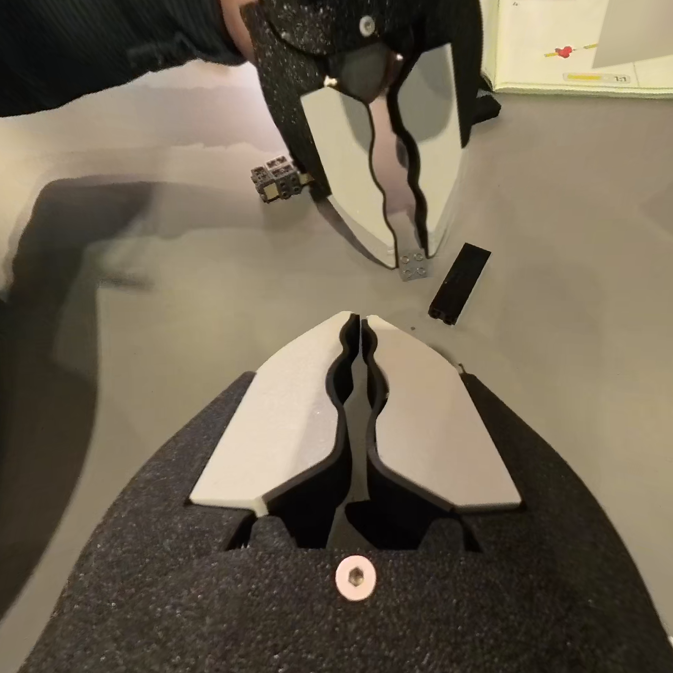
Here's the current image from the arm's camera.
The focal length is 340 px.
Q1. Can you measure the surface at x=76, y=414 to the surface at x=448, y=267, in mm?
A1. 218 mm

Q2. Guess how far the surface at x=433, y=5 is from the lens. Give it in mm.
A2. 132 mm

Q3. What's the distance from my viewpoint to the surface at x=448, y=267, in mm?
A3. 196 mm

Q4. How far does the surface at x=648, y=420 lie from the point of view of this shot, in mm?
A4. 146 mm

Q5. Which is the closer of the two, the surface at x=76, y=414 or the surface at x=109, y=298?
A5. The surface at x=76, y=414

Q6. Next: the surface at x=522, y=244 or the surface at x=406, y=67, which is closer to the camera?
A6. The surface at x=406, y=67

